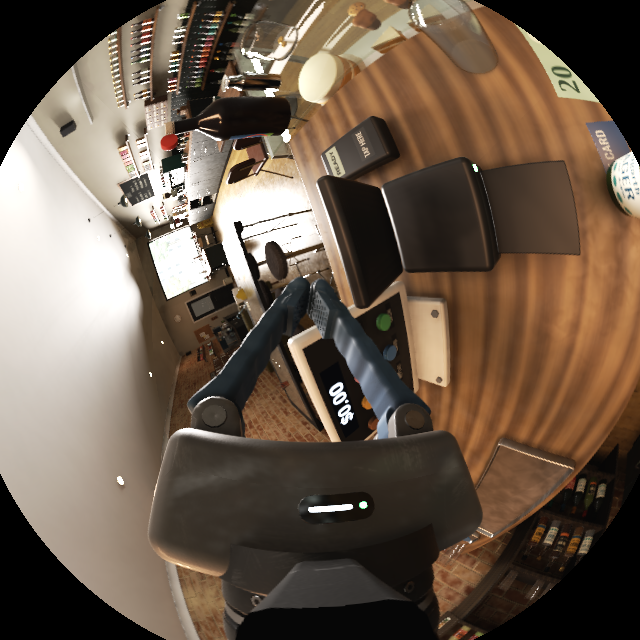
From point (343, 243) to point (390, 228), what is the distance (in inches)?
4.49

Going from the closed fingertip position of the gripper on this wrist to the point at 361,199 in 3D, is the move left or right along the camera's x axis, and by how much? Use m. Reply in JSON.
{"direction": "right", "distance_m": 0.050}

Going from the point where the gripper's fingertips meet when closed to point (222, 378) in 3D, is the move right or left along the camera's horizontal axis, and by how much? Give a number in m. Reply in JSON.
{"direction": "left", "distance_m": 0.031}

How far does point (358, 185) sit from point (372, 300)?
116 millimetres

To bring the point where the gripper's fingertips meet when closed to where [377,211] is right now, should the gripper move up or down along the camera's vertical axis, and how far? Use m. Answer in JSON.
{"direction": "up", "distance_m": 0.099}

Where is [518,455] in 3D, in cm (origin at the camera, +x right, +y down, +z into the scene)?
(41.0, 28.0, 23.8)

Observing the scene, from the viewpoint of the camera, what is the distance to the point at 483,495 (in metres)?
0.339

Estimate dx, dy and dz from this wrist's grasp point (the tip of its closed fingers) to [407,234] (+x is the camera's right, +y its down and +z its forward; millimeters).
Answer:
(121, -88, 66)

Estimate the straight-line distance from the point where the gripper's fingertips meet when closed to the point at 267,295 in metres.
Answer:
2.184

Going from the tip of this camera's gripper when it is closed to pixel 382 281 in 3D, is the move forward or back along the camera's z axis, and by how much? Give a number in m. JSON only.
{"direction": "forward", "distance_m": 0.027}

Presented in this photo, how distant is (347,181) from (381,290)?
10.8cm

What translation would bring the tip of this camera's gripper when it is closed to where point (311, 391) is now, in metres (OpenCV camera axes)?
(-0.002, 0.115, 0.097)

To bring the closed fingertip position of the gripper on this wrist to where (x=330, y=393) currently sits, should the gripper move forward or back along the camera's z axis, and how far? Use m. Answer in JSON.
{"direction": "forward", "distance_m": 0.109}

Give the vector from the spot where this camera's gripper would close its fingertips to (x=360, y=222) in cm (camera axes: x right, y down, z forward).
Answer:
(4.6, -6.6, -0.1)

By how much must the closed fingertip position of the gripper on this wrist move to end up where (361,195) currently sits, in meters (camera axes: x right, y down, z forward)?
(0.050, -0.101, 0.007)

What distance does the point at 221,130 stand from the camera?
0.966 ft

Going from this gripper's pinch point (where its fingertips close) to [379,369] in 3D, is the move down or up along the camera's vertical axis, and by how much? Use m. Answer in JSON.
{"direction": "down", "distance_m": 0.045}

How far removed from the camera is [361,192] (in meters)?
0.183

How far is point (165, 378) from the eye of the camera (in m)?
4.207

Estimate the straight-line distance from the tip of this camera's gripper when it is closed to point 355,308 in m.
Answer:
0.134
